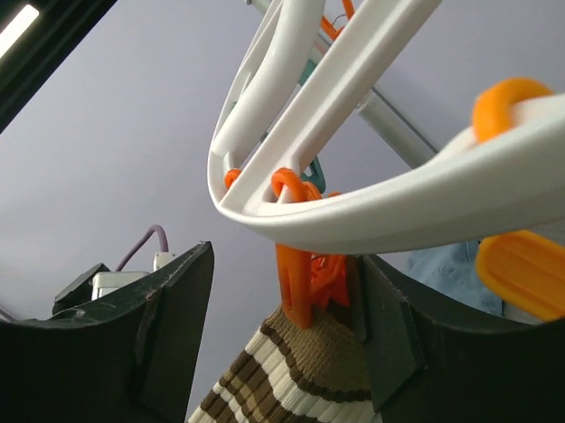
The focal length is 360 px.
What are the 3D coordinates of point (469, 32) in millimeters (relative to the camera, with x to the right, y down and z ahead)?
(273, -262, 507)

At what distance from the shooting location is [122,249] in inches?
33.65

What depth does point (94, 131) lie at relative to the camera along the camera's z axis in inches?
32.37

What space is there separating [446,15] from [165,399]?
60.8cm

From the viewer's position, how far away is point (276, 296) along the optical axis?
2.981 feet

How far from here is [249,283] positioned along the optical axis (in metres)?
0.90

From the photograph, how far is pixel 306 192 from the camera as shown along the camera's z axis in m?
0.10

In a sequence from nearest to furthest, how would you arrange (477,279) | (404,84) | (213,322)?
(477,279) → (404,84) → (213,322)

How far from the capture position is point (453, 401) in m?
0.06

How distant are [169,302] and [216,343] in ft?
2.91

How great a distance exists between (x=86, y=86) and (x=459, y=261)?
34.07 inches

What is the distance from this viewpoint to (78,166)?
0.83m

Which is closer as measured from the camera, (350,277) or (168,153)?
(350,277)

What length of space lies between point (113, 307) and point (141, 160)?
825 millimetres

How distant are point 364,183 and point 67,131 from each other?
72.1 centimetres

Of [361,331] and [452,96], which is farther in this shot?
[452,96]

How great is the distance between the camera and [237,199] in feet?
0.40

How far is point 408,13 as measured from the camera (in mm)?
91

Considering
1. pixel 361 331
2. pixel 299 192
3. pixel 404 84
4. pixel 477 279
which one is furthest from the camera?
pixel 404 84

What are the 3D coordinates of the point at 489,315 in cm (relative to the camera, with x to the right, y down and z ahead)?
(4.5, 2.3, 7.7)

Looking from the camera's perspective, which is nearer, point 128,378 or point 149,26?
point 128,378

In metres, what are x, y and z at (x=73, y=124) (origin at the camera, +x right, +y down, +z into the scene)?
(-0.485, -0.203, 0.818)

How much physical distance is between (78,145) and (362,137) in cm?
68.1
